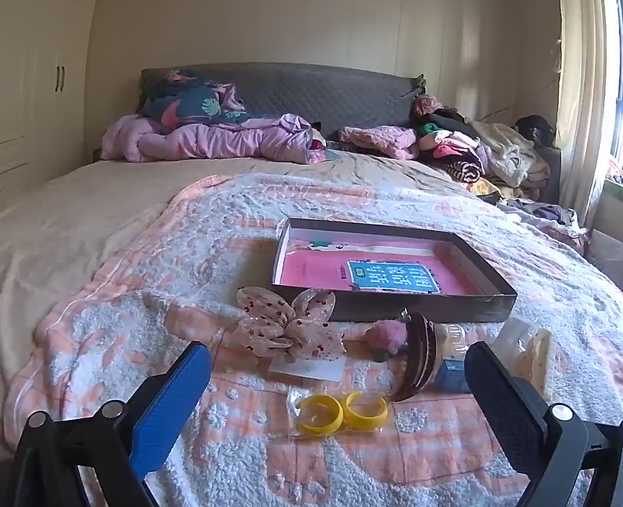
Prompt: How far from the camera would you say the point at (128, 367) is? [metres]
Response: 0.243 metres from the camera.

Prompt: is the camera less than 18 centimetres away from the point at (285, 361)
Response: no

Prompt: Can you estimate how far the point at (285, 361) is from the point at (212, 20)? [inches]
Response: About 103.9 inches.

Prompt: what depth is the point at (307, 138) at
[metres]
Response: I'd say 1.325 metres.

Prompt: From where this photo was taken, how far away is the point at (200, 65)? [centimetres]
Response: The point at (200, 65) sits about 197.1 centimetres away.

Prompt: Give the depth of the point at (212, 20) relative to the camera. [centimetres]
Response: Roughly 185.7 centimetres from the viewpoint.

